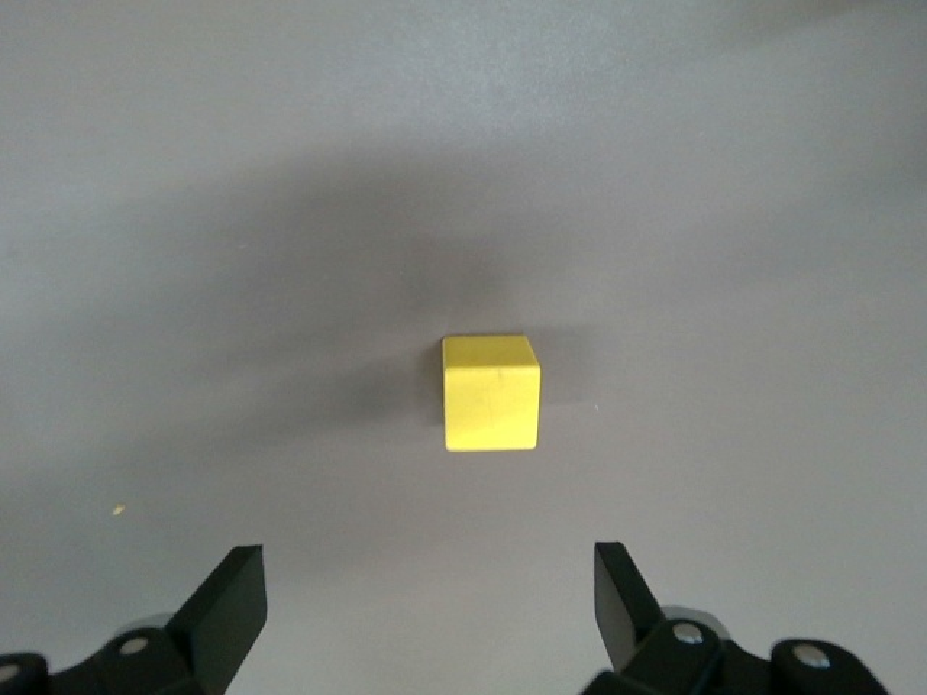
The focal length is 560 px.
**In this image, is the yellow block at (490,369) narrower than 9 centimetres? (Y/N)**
Y

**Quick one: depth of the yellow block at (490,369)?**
Approximately 28.7 centimetres.

